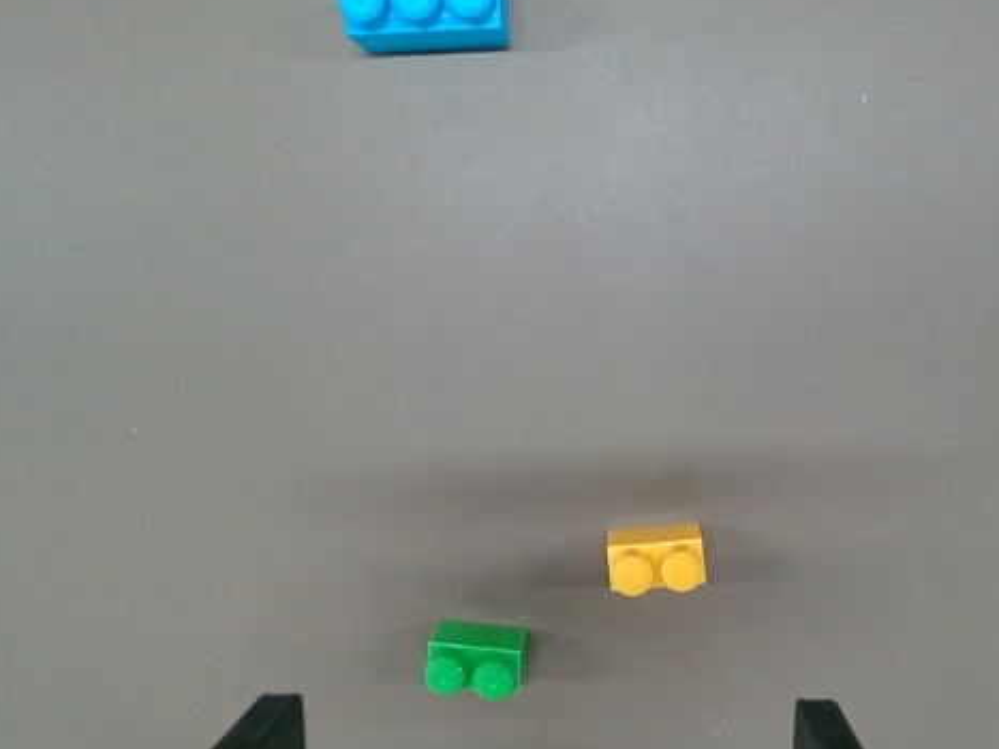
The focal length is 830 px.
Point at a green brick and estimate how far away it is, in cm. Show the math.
Location: (480, 658)
Edges: (426, 654), (525, 666)
Size in the image = √((525 - 426)² + (666 - 654)²) = 100 px
Real size ≈ 6.4 cm
Depth = focal length · real size / size in the image = 830 · 6.4 / 100 = 53.1 cm
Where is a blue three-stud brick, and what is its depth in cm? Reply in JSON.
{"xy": [422, 9], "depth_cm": 47.3}
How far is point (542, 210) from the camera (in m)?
0.53
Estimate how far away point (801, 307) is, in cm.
54.0
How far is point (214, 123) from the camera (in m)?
0.53
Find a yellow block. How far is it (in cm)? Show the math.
Location: (655, 561)
Edges: (608, 563), (704, 555)
Size in the image = √((704 - 608)² + (563 - 555)²) = 96 px
Real size ≈ 6.2 cm
Depth = focal length · real size / size in the image = 830 · 6.2 / 96 = 53.6 cm
